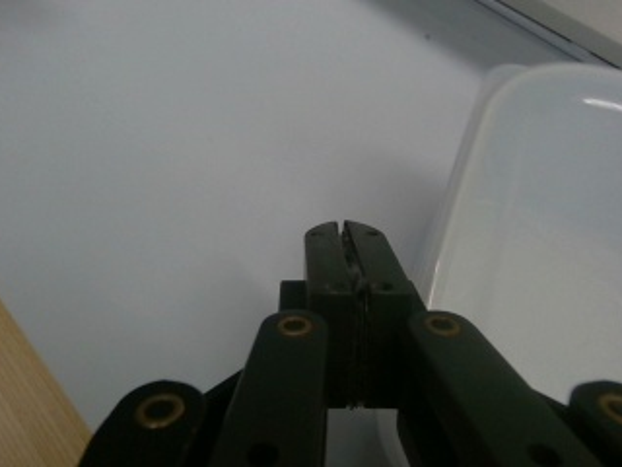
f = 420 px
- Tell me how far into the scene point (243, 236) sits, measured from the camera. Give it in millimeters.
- 169 mm
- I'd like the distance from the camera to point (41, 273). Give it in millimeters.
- 162 mm
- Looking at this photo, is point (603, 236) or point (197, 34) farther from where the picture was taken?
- point (197, 34)
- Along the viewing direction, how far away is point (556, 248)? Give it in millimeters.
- 166 mm
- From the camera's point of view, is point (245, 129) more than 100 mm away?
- yes
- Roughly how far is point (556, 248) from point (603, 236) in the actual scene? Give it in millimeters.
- 20 mm
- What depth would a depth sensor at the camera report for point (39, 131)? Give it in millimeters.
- 190 mm
